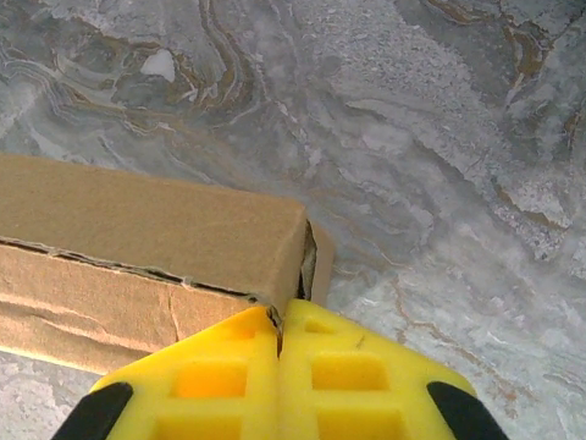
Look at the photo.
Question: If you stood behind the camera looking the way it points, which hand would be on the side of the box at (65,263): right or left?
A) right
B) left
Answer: B) left

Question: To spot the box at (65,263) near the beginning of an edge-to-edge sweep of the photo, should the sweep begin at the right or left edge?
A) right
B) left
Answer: B) left

